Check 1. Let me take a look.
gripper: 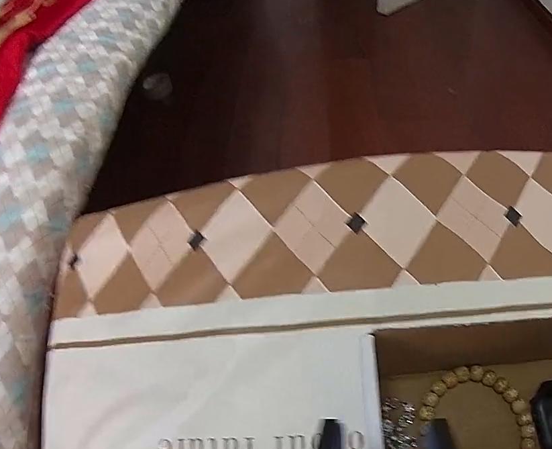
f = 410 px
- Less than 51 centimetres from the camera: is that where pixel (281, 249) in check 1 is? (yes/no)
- Yes.
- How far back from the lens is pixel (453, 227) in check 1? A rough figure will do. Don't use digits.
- Twenty-eight centimetres.
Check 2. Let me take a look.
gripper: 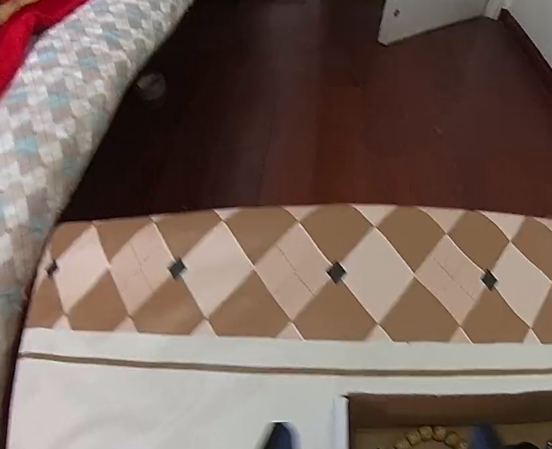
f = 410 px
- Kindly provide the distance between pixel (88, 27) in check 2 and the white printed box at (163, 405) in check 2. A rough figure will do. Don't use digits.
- Sixty centimetres.
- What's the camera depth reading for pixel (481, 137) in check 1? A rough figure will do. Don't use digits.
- Ninety-three centimetres.
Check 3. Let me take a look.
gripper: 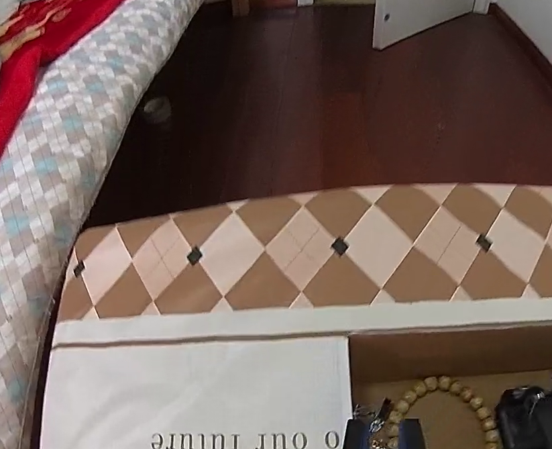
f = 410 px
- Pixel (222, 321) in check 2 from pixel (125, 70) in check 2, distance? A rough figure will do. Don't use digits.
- Forty-eight centimetres.
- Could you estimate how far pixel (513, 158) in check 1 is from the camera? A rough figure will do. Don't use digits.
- Thirty-one centimetres.
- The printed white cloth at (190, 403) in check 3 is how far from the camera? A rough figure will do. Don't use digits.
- Twenty-six centimetres.
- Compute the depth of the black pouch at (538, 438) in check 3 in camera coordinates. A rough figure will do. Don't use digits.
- Seventeen centimetres.
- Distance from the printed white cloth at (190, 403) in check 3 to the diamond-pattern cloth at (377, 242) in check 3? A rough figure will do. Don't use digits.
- Nineteen centimetres.
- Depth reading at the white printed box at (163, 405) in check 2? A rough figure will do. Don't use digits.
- Twenty-five centimetres.
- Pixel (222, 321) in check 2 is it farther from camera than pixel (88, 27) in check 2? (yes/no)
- No.
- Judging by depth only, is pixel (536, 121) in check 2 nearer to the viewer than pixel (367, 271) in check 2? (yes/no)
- No.
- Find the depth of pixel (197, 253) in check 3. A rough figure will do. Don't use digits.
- Thirty-four centimetres.
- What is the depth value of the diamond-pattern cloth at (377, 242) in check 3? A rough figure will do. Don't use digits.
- Thirty-two centimetres.
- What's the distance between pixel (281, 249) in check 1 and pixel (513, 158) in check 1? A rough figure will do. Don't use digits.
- Twenty-one centimetres.
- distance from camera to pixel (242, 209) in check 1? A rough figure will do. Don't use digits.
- Thirty-two centimetres.
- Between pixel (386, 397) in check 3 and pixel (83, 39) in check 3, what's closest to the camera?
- Pixel (386, 397) in check 3.
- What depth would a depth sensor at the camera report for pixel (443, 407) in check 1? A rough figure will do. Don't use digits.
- Twenty-one centimetres.
